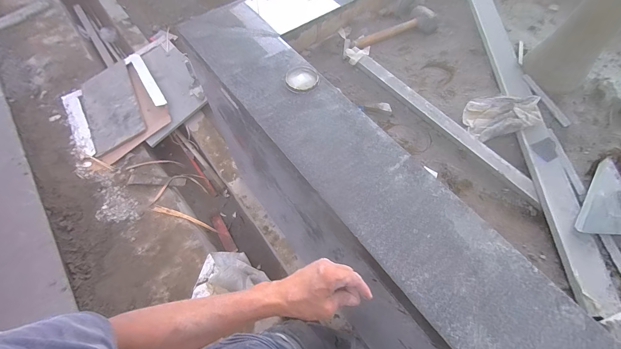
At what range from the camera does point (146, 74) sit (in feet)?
7.407

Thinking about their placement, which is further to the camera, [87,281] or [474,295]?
[87,281]

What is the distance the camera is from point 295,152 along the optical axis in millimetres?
650

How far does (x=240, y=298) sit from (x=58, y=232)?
1942mm

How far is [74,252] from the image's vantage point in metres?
1.660

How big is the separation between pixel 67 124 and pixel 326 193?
257.2 cm

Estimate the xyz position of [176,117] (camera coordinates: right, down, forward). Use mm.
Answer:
(-964, -409, 2047)

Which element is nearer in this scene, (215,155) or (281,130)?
(281,130)

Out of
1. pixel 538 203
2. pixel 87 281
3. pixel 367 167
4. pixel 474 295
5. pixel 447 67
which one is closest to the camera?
pixel 474 295

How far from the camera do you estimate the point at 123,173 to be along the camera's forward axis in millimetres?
1924

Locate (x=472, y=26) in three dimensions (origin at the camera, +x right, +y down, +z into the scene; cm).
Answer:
(59.3, -54.0, 104.1)

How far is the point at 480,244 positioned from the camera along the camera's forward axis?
1.801 feet

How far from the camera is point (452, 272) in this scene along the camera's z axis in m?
0.522

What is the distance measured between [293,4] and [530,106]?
0.773 meters

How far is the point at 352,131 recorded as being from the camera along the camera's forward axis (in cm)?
68.1

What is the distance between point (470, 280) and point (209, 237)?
5.429ft

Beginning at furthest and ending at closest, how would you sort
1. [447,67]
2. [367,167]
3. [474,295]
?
[447,67] → [367,167] → [474,295]

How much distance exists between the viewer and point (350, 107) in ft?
2.345

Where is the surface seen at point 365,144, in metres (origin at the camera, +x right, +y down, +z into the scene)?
(0.127, -0.070, 0.661)

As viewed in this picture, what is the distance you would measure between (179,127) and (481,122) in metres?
1.932

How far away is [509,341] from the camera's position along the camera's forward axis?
468mm

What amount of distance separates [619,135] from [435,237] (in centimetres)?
69.3

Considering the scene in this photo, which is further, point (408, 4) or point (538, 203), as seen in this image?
point (408, 4)
